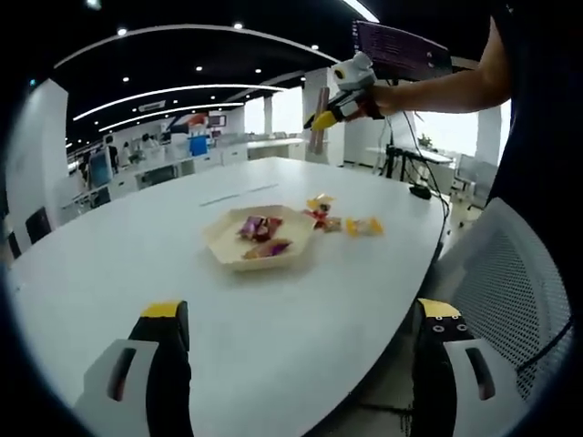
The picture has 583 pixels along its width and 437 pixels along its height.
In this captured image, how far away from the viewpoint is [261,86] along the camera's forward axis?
15.723ft

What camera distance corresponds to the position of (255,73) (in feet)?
13.04

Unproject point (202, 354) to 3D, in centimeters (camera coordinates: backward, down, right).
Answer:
(-15.5, 14.7, -10.7)

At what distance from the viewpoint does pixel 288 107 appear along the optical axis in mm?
5272

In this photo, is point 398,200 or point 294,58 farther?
point 294,58

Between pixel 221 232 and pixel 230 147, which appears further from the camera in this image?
pixel 230 147

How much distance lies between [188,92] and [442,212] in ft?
22.06

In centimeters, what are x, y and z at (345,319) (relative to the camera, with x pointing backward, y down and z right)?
(-21.0, 12.0, 5.6)

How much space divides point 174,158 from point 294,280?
8.444 feet

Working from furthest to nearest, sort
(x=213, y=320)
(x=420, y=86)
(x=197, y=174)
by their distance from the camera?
(x=197, y=174), (x=420, y=86), (x=213, y=320)

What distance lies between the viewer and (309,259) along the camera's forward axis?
319 mm

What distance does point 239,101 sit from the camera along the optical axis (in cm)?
555.0

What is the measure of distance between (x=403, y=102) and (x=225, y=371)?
1.724 feet

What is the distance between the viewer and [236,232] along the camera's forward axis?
0.38 m

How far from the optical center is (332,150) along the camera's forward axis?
430.7cm

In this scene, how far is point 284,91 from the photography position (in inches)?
202.26

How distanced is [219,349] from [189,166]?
2.63 m
